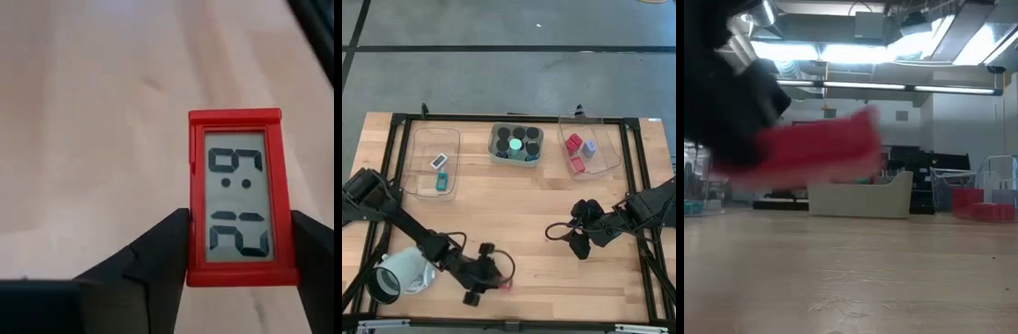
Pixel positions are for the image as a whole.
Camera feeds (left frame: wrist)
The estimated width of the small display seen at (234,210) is 3 centimeters.
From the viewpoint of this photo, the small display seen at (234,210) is 11 centimeters away.
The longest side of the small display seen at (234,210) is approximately 6 centimeters.
